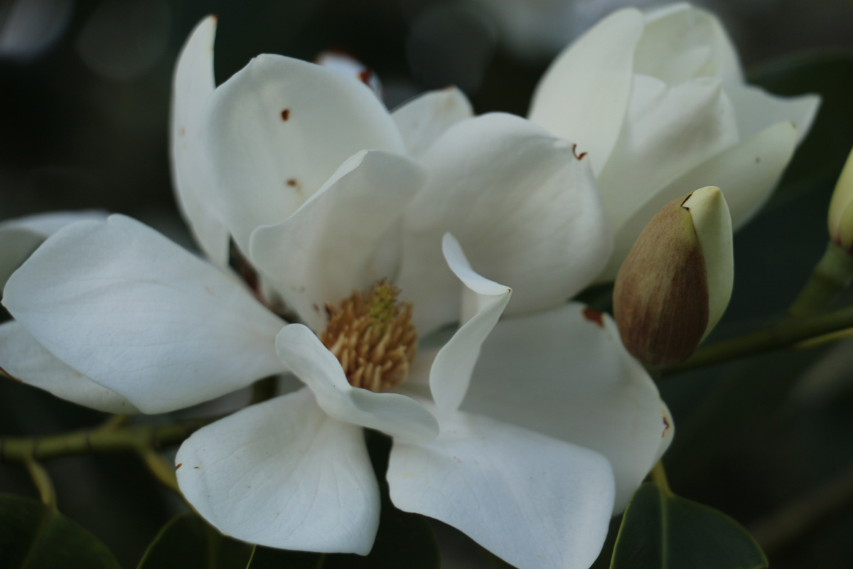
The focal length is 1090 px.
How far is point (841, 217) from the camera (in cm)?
16.1
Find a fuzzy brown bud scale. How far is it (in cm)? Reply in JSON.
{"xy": [662, 289], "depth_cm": 14.4}
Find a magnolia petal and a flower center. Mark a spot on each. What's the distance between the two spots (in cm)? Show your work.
Magnolia petal: at (192, 144), depth ≈ 15.9 cm
Flower center: at (372, 337), depth ≈ 16.8 cm
Offset across the image ≈ 3.8 cm
Depth offset = 16.8 − 15.9 = 0.9 cm
Distance = √(offset across the image² + depth offset²) = √(3.8² + 0.9²) = 3.9 cm
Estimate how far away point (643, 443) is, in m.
0.153
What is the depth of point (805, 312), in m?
0.167
